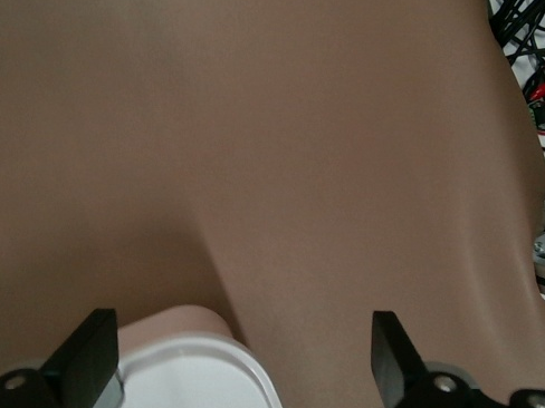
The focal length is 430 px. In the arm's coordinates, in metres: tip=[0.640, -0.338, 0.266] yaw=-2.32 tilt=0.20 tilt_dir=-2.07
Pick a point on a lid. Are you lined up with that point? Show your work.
Lid: at (192, 382)
Where the gripper would land: (209, 225)
Gap right in the picture ≈ -0.021 m
Gap up in the picture ≈ -0.079 m
Picture right, in the arm's axes = (cos(yaw), sin(yaw)) = (cos(-2.32), sin(-2.32)) = (-0.681, -0.732)
Picture up, in the arm's axes = (-sin(yaw), cos(yaw)) = (0.732, -0.681)
Move = gap right × picture right + gap up × picture up = -0.021 × (-0.681, -0.732) + (-0.079) × (0.732, -0.681) = (-0.044, 0.069) m
Goal = tip + move = (0.640, -0.338) + (-0.044, 0.069) = (0.596, -0.269) m
Distance to move = √((-0.044)² + 0.069²) = 0.082 m
Lined up (within 0.02 m)? 0.082 ≥ 0.02, so no
